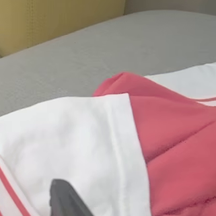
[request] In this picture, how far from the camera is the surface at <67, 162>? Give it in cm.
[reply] 21.7 cm.
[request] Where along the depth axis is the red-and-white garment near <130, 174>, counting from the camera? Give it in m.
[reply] 0.218 m.
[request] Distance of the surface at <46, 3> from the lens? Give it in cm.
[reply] 66.2 cm.
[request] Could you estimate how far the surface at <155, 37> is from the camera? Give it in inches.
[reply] 23.0 in.
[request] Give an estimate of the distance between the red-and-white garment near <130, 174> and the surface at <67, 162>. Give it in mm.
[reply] 38 mm.
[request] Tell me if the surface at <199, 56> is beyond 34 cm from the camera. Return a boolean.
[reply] True
